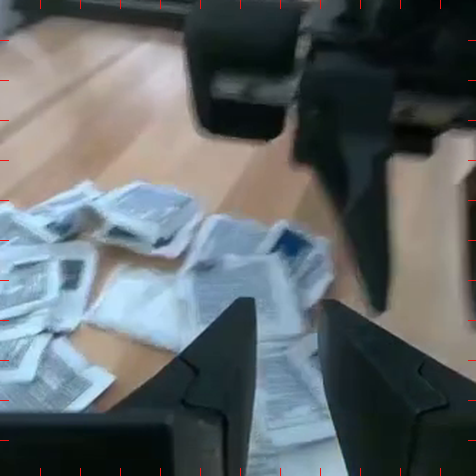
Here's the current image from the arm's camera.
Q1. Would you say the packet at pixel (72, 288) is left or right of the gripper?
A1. Left

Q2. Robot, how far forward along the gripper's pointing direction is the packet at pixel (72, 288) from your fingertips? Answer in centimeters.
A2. 10.6 cm

